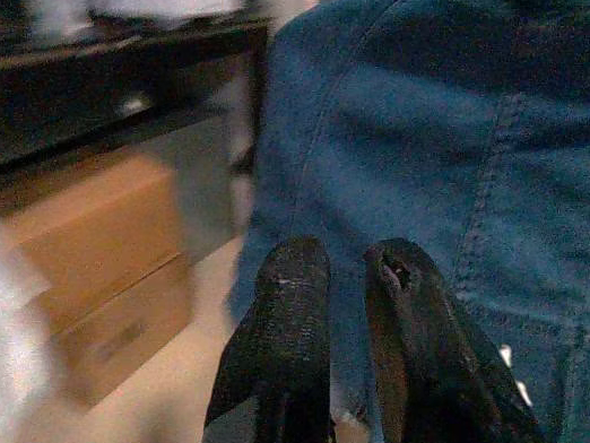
Can you tell how far the denim garment seen at (485, 156) is from the camera? [mm]

It's about 242 millimetres away.

How far does the camera sit from the surface at (292, 254)? [mm]

Close to 85 millimetres.

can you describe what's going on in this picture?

a dark two-fingered gripper is pointing into a cluttered indoor space, with a big piece of blue fabric with stitched seams right in front of it. off to the left there are brown boxes under a dark surface. the shot is pretty blurry and grainy.

Taking depth into account, what's the distance between the surface at (126, 201) and the surface at (71, 220)? [mm]

About 102 millimetres, straight-line.

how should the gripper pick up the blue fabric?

pinch a loose fold or edge

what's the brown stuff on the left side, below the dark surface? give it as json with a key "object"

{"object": "cardboard boxes"}

For the log: distance between the surface at (473, 211) and the denim garment seen at (485, 156)? [mm]

About 30 millimetres apart.

